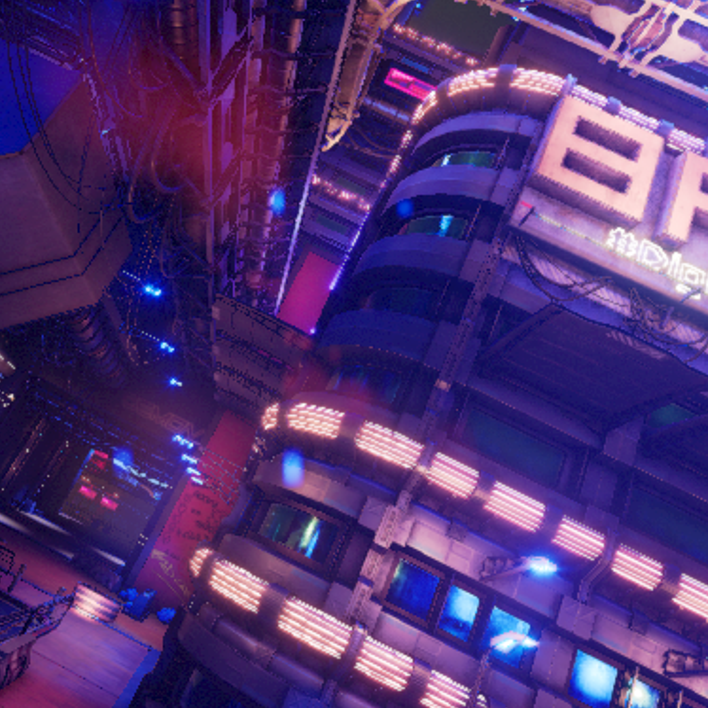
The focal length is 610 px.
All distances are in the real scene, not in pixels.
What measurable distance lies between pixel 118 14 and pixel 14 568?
79.0 ft

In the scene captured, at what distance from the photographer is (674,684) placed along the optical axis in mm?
16684

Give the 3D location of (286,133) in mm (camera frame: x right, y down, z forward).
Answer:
(-2384, -7634, 20266)

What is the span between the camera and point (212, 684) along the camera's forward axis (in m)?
15.7

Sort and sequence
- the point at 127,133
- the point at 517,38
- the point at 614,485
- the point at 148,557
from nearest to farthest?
the point at 614,485 → the point at 517,38 → the point at 127,133 → the point at 148,557

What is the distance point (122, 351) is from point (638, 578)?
2961 centimetres

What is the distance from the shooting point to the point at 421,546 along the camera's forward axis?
16135 millimetres

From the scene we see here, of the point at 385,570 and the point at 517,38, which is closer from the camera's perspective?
the point at 385,570

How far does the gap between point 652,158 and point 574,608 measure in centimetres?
1319

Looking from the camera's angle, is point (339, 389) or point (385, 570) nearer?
point (385, 570)

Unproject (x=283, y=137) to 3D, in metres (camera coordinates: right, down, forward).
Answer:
(-2.59, -7.72, 20.85)

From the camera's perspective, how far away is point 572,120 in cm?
1917

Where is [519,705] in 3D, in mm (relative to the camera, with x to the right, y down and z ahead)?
(3803, 8287, 15571)

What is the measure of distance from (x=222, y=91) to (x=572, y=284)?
1145 cm

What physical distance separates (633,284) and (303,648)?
44.9 feet

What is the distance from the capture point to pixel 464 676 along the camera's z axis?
1547 cm

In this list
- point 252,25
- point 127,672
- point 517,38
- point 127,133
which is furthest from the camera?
point 127,133

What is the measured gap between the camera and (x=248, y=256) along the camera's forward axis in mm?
29425

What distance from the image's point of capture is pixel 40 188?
15.2m

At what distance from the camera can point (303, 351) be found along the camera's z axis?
22.0m

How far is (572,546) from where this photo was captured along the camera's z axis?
16.3 m

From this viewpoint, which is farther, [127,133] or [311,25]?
[127,133]

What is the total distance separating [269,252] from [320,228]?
938 inches
